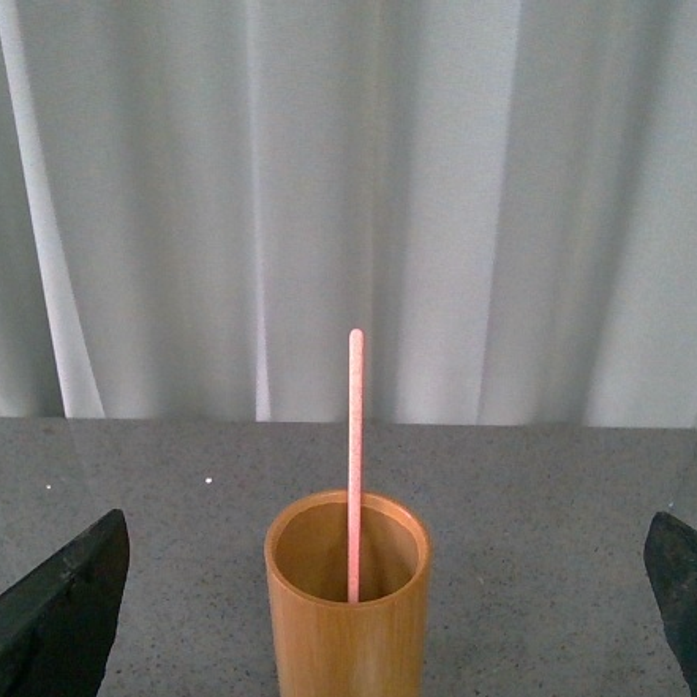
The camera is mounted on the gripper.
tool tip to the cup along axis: 11.7 cm
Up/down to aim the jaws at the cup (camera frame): Down
